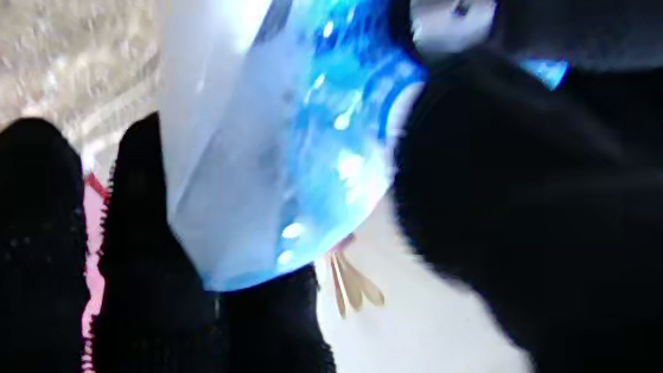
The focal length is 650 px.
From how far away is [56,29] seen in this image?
13.9 cm

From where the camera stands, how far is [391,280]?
0.855m

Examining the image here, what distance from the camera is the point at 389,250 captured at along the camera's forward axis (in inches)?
34.40

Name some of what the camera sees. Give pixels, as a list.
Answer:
- pouch (307, 97)

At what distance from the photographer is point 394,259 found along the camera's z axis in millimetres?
871

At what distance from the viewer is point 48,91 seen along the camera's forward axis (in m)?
0.157

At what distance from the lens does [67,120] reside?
179 mm

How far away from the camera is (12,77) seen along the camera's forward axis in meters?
0.140

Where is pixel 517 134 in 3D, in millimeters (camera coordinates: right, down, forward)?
(19, -5, 79)

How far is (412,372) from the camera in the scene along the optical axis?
81.1 centimetres
